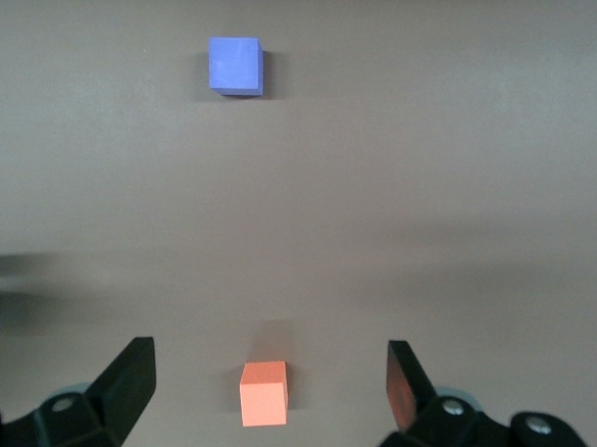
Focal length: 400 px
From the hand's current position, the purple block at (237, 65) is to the left.
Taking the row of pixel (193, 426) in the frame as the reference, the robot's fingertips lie above it.
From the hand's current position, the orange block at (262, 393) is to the left.
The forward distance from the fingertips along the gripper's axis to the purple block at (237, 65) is 0.34 metres.
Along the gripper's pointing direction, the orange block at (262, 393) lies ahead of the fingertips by 0.35 metres.
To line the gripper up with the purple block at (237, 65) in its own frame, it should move 0.06 metres left and 0.19 metres up.
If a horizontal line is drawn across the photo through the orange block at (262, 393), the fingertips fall above it.
